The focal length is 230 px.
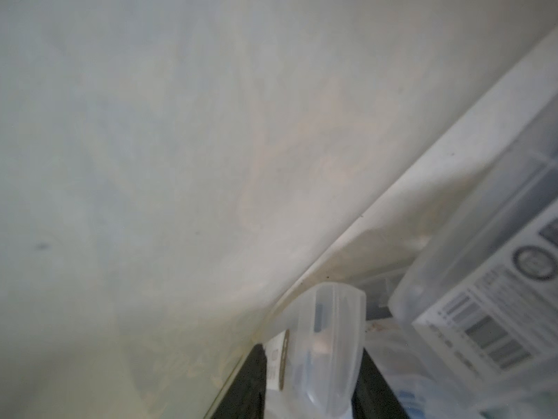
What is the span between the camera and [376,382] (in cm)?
6.7

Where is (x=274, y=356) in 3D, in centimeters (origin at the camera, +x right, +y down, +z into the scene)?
(-0.1, 5.7, 9.7)

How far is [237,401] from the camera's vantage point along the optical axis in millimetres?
65

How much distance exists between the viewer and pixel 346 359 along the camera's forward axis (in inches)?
3.17

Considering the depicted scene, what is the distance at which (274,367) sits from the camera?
0.098m

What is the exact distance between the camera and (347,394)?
0.260 ft

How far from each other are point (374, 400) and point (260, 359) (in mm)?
40

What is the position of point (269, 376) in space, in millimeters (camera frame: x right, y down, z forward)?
(-4, 65, 98)

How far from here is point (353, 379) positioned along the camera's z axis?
0.075m

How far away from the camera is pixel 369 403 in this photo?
63 mm

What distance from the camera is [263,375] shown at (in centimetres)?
8.5
